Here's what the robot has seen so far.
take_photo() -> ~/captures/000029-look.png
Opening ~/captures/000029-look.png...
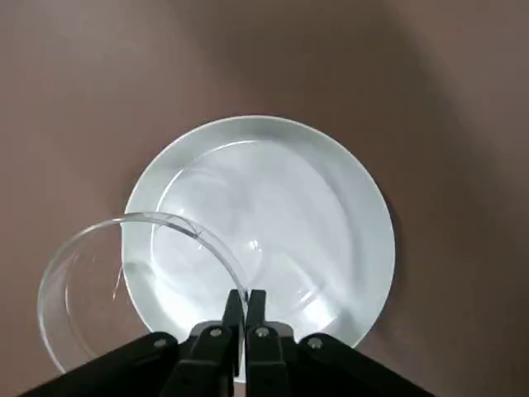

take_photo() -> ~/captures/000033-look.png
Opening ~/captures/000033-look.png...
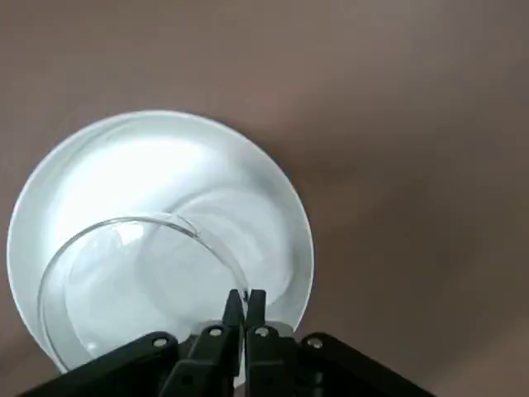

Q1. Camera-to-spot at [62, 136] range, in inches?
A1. 7.9

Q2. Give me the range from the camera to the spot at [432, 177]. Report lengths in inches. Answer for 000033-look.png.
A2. 8.5

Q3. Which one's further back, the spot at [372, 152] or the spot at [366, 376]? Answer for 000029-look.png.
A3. spot at [372, 152]

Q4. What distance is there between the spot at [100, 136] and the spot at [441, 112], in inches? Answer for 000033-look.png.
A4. 8.3

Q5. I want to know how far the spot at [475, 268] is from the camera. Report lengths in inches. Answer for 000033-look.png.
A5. 8.9

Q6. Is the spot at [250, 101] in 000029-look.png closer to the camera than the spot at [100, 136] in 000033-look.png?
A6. no

